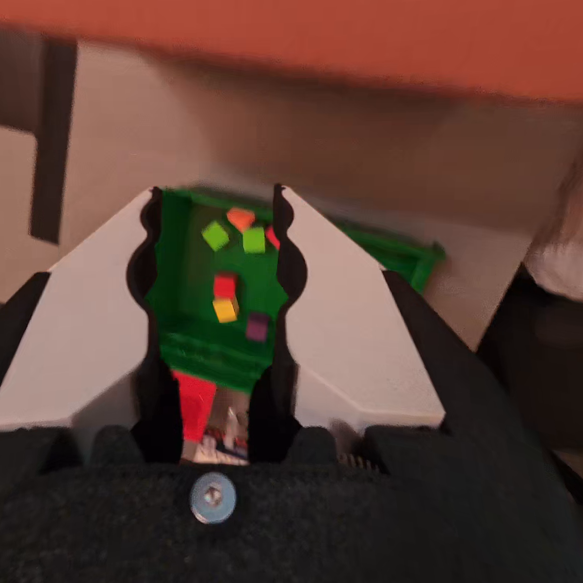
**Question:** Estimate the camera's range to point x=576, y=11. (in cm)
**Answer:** Looking through the camera, point x=576, y=11 is about 15.2 centimeters away.

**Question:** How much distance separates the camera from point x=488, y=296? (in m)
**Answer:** Point x=488, y=296 sits 0.511 meters from the camera.

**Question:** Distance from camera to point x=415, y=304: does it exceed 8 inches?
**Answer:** No.

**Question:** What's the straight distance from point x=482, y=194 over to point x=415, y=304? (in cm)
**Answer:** The straight-line distance between point x=482, y=194 and point x=415, y=304 is 42.2 centimeters.

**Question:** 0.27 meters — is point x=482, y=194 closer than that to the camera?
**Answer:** No.

